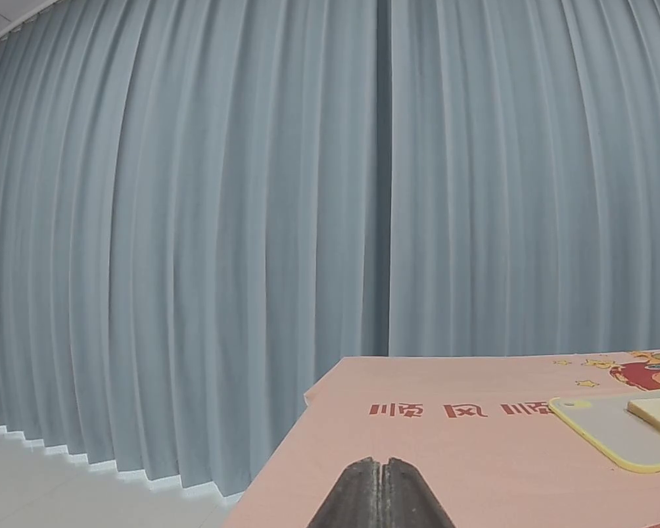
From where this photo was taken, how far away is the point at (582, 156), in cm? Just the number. 105.9
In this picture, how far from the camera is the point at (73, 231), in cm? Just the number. 140.8
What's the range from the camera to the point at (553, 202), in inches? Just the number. 42.5
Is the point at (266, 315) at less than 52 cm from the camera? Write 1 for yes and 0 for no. 0
